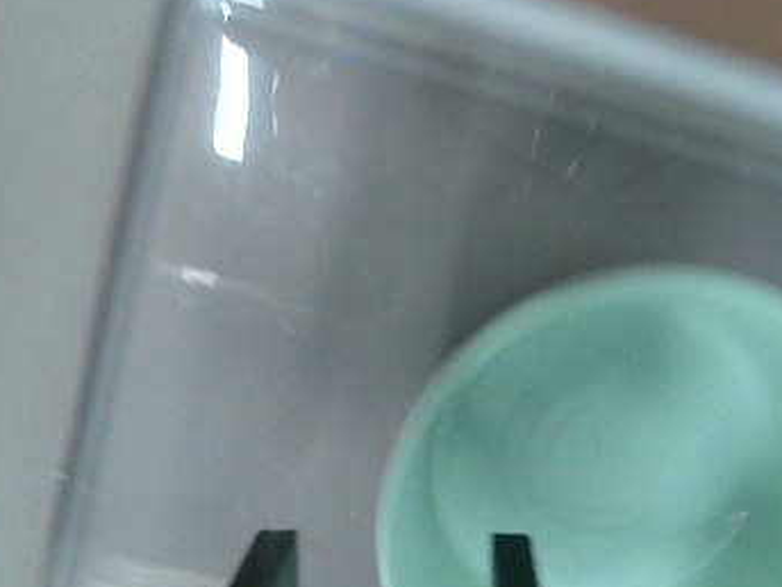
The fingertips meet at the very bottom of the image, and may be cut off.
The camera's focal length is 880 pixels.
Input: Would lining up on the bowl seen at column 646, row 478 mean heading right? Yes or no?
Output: yes
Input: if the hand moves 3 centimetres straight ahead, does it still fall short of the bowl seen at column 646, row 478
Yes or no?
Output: yes
